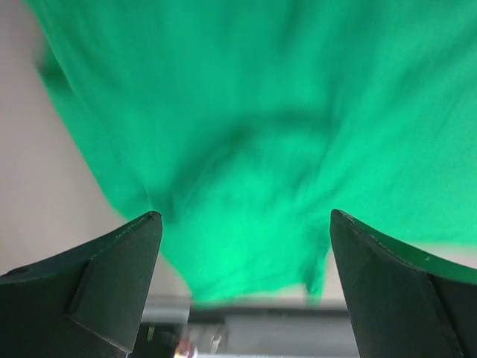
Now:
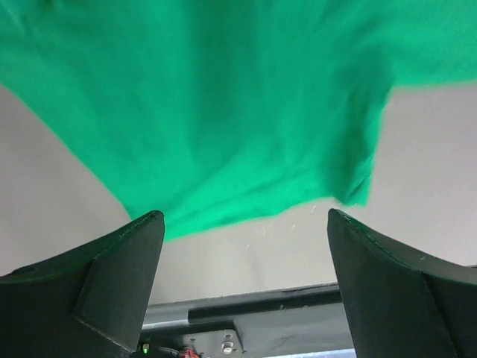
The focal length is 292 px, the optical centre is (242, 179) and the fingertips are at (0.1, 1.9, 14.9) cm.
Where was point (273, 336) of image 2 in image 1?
[253, 337]
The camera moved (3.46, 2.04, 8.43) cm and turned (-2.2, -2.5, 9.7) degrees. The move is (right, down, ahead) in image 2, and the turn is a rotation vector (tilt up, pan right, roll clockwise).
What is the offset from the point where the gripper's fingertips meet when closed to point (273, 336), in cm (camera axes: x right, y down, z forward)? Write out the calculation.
Match in image 1: (253, 337)
Lens distortion: small
Without the rotation = (253, 337) rotated by (2.2, 2.5, -9.7) degrees = (291, 318)
Shift in x = 291 - 273 = 18 px
Pixels from centre = 291 - 242 = 49 px
Depth = (focal length * move right - pixels from centre * move ahead) / shift = (292 * 3.46 - 49 * 8.43) / 18 = (1010.32 - 413.07) / 18 = 597.25 / 18 = 33.2 cm
Right of the camera ≈ 3.5 cm
Down from the camera ≈ 18.0 cm
From the fingertips = (right, down, depth) - fingertips = (3.5, 18.0, 33.2) - (0.1, 1.9, 14.9) = (3.4, 16.1, 18.3) cm
Between the fingers? no
